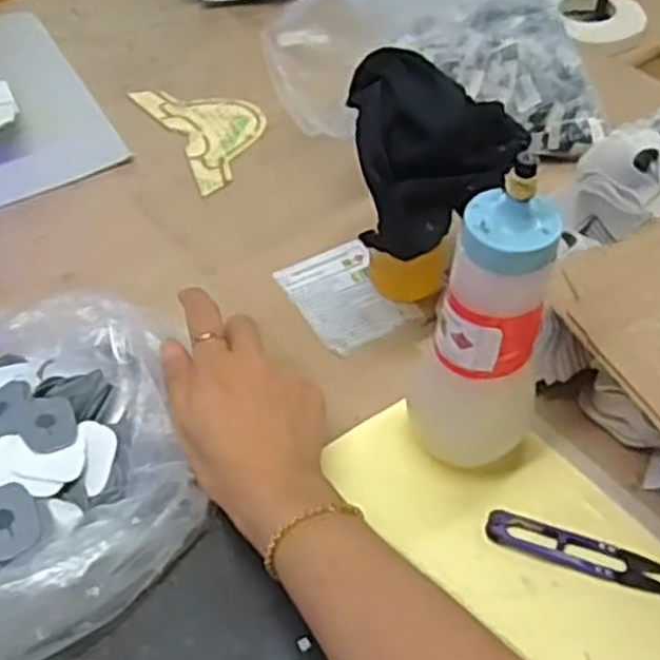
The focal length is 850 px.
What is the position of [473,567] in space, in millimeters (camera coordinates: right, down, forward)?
(77, 129, 465)

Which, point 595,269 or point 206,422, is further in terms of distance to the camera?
point 595,269

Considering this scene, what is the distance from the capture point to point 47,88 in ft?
2.51

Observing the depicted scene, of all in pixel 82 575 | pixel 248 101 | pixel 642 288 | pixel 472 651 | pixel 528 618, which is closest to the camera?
pixel 472 651

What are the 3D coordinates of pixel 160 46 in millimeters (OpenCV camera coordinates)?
(-168, -280, 825)

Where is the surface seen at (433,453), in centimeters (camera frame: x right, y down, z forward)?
(6.2, 7.4, 51.2)

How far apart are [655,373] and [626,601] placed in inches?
4.75

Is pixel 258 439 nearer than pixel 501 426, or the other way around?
pixel 258 439

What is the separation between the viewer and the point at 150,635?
1.373 ft

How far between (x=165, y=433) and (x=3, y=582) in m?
0.11

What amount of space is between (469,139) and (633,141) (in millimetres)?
186

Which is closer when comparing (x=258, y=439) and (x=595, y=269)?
(x=258, y=439)

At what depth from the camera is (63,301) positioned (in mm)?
517

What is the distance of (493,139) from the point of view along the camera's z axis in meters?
0.49

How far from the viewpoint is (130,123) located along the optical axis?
73.5cm

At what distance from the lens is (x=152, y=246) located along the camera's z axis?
63.8cm

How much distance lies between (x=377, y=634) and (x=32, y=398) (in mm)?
256

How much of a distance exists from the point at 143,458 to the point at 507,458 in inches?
8.47

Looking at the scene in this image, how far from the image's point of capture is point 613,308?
49.0 centimetres

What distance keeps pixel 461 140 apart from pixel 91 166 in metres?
0.35

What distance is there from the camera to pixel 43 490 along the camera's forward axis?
17.66 inches

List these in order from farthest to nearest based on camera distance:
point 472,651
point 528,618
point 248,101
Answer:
point 248,101 → point 528,618 → point 472,651

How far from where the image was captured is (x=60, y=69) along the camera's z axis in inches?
30.93
